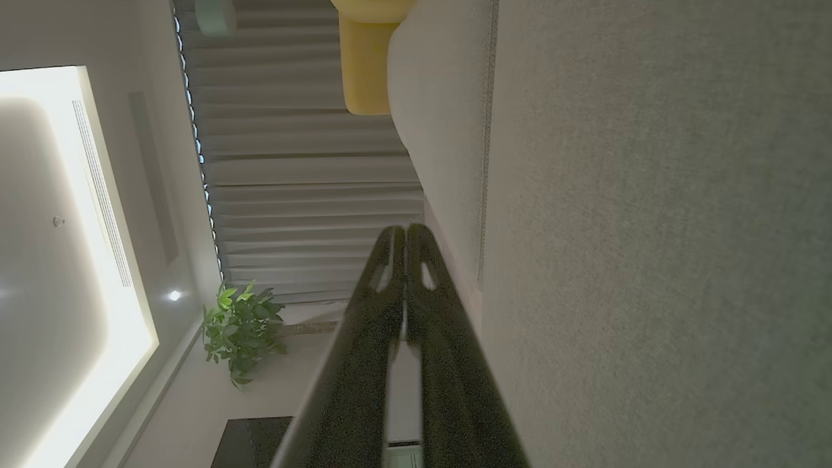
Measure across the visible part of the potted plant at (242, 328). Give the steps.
Physical size ≈ 72.2 cm
Endpoints: (240, 293), (247, 383)
Size in the image = √((247 - 240)² + (383 - 293)²) = 90 px
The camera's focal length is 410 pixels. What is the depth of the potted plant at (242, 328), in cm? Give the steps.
Distance = focal length · physical size / size in the image = 410 · 72.2 / 90 = 328.9 cm
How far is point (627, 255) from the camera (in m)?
0.184
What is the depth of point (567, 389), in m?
0.239
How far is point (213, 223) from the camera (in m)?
4.002
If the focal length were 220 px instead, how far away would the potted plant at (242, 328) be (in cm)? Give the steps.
Distance = focal length · physical size / size in the image = 220 · 72.2 / 90 = 176.5 cm
